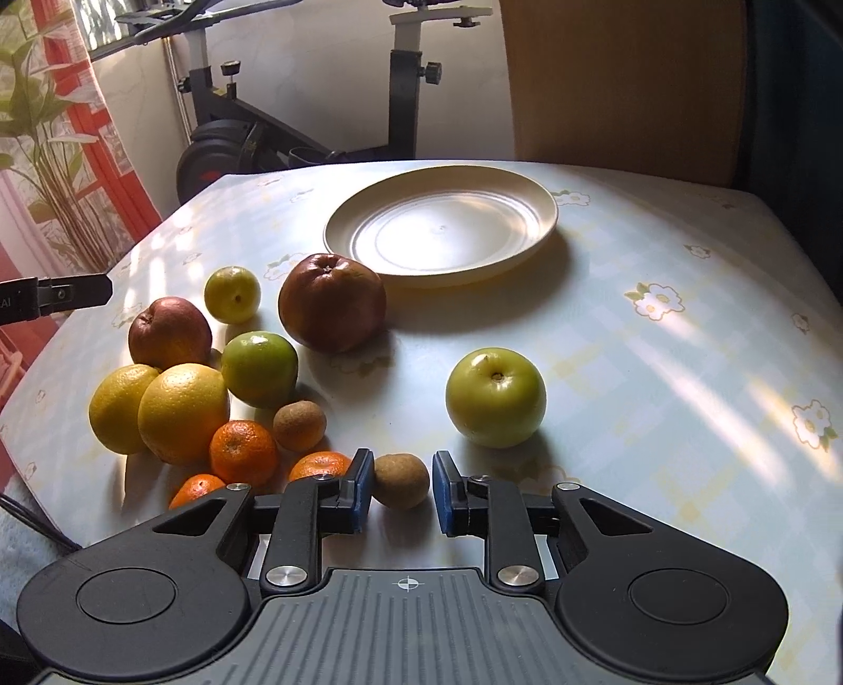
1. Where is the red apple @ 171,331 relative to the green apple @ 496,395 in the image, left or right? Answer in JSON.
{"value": "left"}
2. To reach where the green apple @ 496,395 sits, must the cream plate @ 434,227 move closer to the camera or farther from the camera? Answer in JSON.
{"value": "closer"}
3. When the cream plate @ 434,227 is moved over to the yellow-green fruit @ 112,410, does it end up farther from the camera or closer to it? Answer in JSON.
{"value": "closer"}
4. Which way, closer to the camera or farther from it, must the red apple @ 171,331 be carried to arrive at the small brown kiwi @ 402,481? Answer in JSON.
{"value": "closer"}
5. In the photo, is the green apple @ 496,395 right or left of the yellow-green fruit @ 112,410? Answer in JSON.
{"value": "right"}
